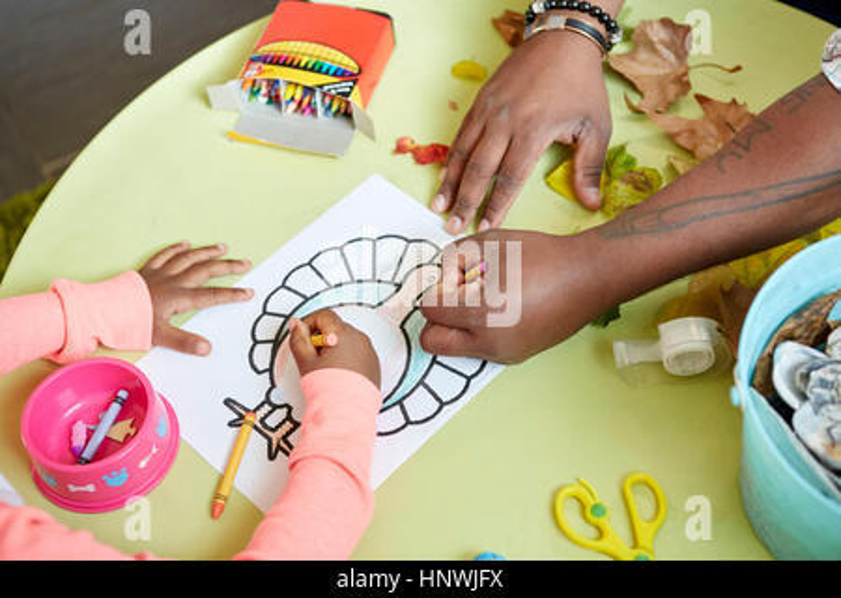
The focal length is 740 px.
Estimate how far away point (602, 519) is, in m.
0.627
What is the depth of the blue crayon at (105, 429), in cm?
66.0
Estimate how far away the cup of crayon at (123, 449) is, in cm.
66.0
